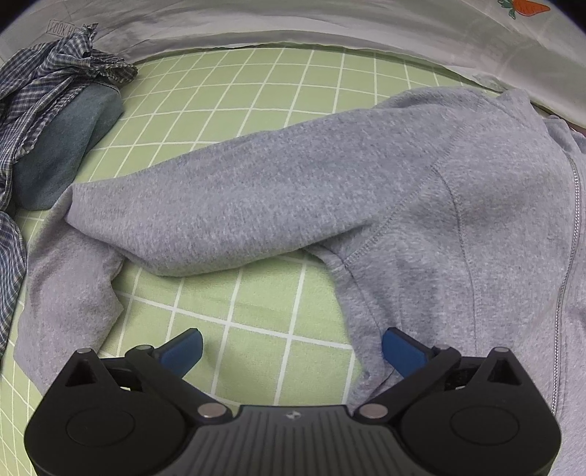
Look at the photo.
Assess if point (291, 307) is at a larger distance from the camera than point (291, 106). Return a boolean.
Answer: False
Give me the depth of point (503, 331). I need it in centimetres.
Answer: 13.3
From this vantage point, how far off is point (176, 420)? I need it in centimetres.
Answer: 5.3
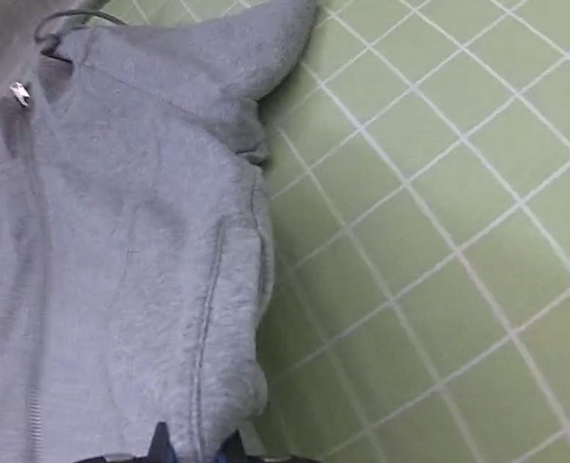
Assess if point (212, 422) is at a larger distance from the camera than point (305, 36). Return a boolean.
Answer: False
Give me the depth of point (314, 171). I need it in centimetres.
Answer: 30.2
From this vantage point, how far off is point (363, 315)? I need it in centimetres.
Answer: 25.3
